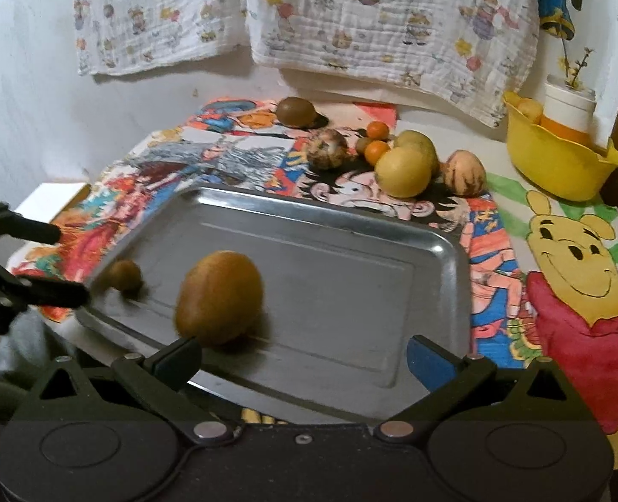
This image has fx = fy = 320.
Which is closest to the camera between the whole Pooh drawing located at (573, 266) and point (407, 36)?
the whole Pooh drawing located at (573, 266)
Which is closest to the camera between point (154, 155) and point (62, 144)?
point (154, 155)
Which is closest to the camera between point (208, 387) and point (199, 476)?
point (199, 476)
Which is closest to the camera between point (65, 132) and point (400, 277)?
point (400, 277)
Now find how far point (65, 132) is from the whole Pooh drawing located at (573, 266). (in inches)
49.5 inches
